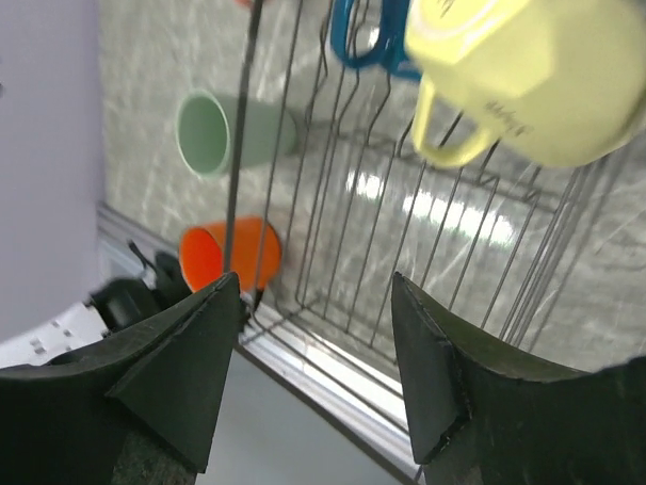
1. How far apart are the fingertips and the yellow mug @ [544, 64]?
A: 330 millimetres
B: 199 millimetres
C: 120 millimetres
C: 120 millimetres
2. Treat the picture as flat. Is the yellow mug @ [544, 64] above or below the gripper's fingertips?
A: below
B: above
B: above
